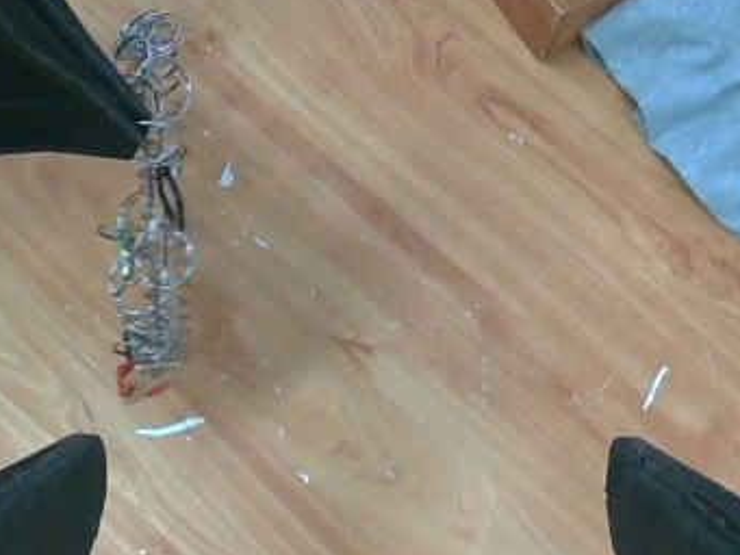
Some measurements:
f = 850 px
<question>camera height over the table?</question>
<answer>The camera is at 42.7 centimetres.</answer>
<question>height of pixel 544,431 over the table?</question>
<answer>Its height is 0.0 centimetres.</answer>
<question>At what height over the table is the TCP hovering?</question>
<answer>I'd estimate 27.7 centimetres.</answer>
